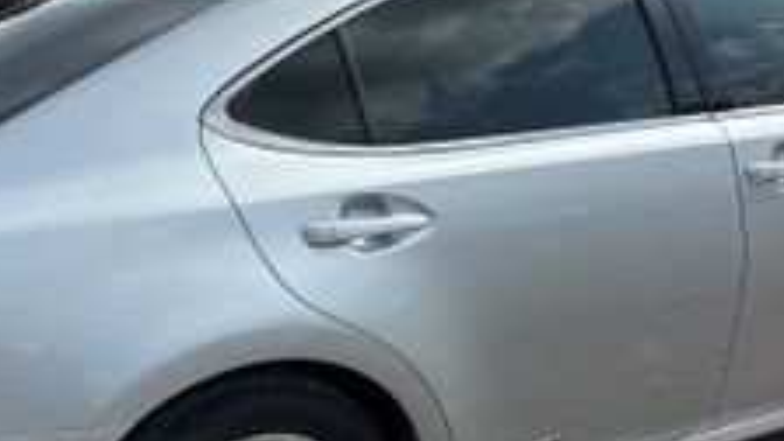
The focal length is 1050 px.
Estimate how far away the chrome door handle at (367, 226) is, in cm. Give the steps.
Opposite edges: (303, 223), (433, 223)
True size ≈ 24.1 cm
Size in the image = 433 − 303 = 130 px
Depth = focal length × true size / size in the image = 1050 × 24.1 / 130 = 194.7 cm
